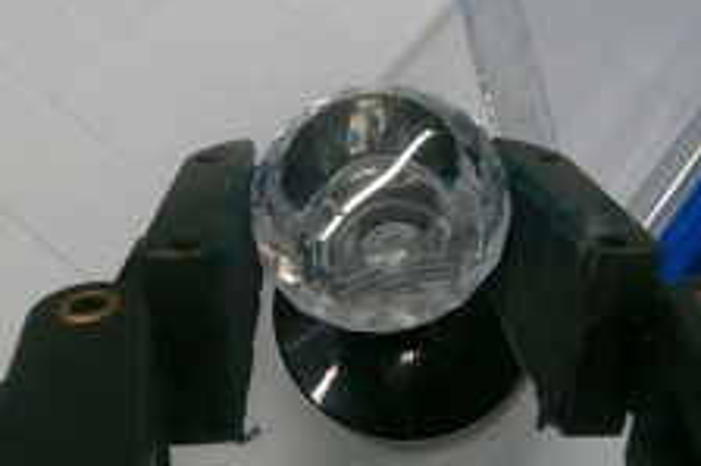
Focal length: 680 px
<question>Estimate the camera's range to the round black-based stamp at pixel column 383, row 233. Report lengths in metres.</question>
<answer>Looks like 0.094 m.</answer>
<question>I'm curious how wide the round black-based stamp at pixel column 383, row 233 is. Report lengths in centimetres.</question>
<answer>Around 3.1 cm across.</answer>
